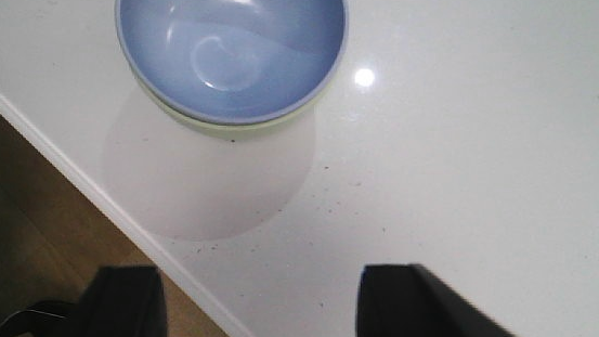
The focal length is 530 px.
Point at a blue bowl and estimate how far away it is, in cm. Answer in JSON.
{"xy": [232, 9], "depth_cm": 36.8}
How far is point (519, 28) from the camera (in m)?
0.393
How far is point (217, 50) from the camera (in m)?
0.366
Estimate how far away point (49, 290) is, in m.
1.025
